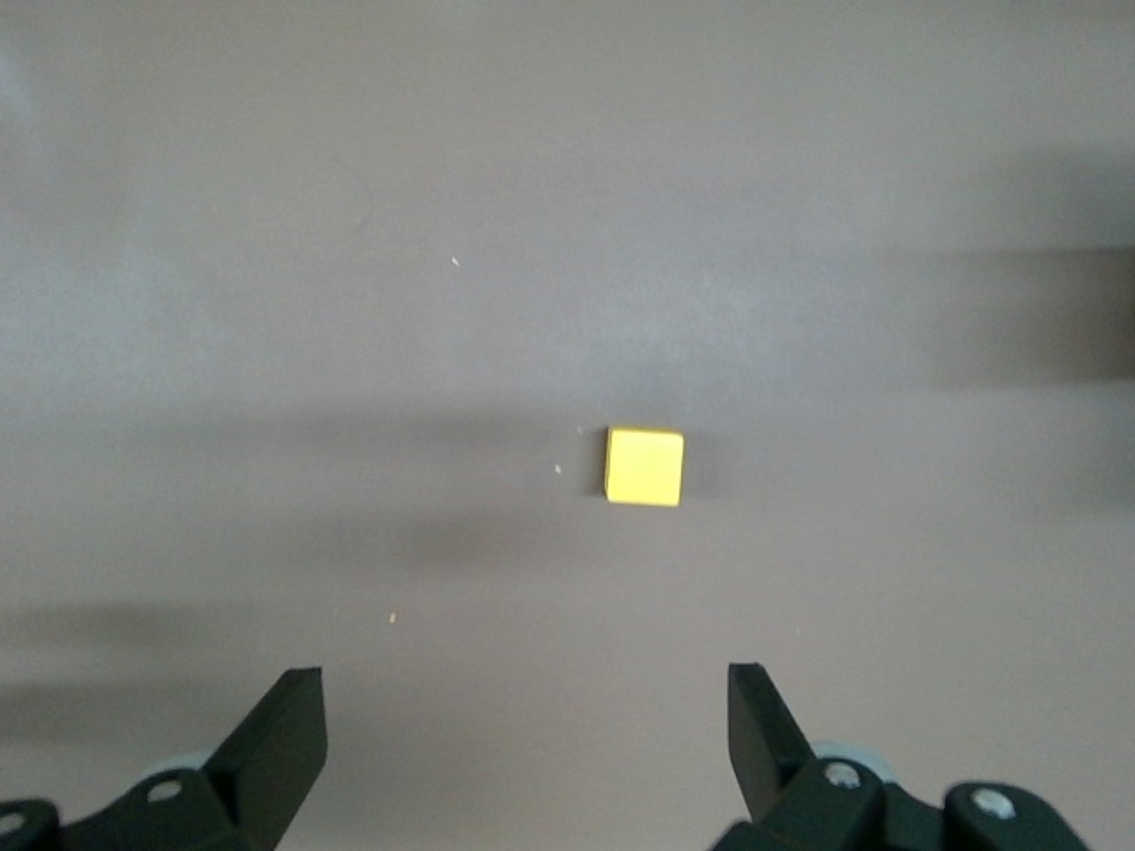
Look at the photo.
Before I do anything, I need to know how wide the yellow block is. [cm] A rough figure will do. Format: JSON

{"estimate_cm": 5}

Range to the yellow block (cm)? A rough figure will do. Format: JSON

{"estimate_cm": 47}

